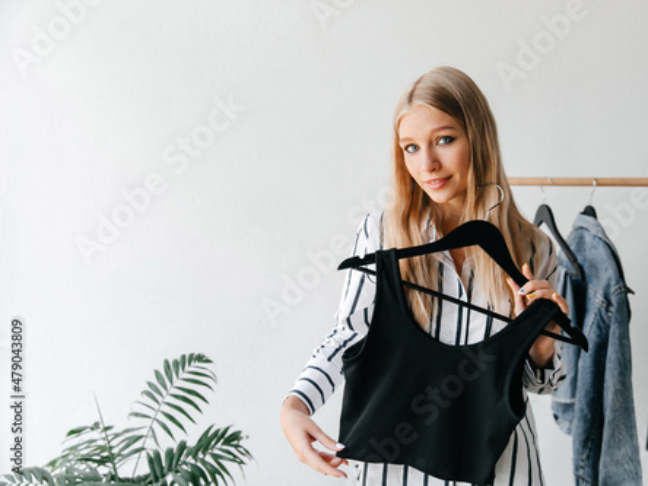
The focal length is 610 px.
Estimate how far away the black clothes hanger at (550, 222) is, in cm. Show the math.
Endpoints: (540, 205), (580, 280)
Physical size ~ 20.1 cm
Size in pixels = sqrt((580 - 540)**2 + (280 - 205)**2) = 85 px
Distance from the camera = focal length * physical size / size in pixels = 610 * 20.1 / 85 = 144.2 cm
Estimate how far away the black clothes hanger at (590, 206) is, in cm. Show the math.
Endpoints: (594, 178), (593, 218)
Physical size ~ 10.0 cm
Size in pixels = sqrt((594 - 593)**2 + (218 - 178)**2) = 40 px
Distance from the camera = focal length * physical size / size in pixels = 610 * 10.0 / 40 = 152.5 cm
